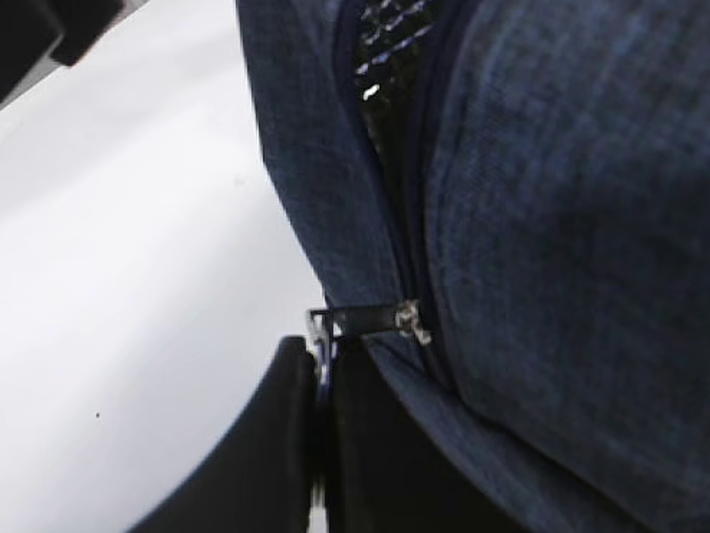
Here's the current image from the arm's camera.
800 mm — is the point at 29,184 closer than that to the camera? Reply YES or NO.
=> YES.
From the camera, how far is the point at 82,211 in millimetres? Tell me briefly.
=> The depth is 462 mm.
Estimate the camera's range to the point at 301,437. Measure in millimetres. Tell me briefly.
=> 87 mm from the camera.
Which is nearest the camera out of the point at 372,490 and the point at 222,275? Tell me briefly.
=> Pretty sure it's the point at 372,490.
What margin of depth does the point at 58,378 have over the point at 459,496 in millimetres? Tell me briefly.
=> Depth difference is 274 mm.
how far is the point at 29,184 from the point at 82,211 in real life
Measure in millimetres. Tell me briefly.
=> The distance is about 96 mm.
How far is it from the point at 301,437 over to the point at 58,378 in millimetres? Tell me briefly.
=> Close to 300 mm.
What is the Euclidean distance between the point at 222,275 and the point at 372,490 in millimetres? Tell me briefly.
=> 292 mm
